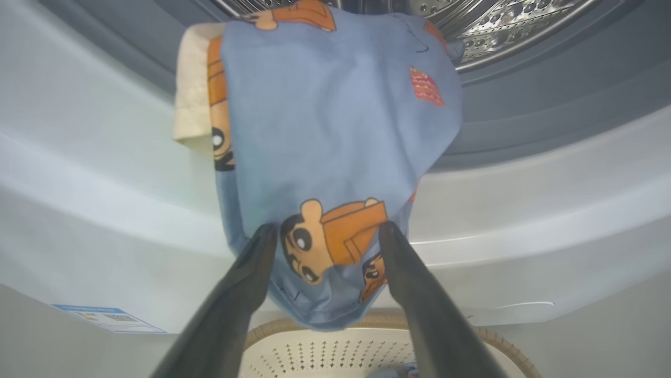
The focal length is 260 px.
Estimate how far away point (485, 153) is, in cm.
12.7
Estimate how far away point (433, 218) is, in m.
0.168
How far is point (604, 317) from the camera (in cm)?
37.9
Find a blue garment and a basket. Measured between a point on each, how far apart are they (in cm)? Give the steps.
Blue garment: pixel (343, 105), depth ≈ 8.9 cm
Basket: pixel (290, 350), depth ≈ 27.3 cm
Gap in the image plane ≈ 21.4 cm
Depth gap = 27.3 − 8.9 = 18.4 cm
Distance = √(gap in the image plane² + depth gap²) = √(21.4² + 18.4²) = 28.2 cm
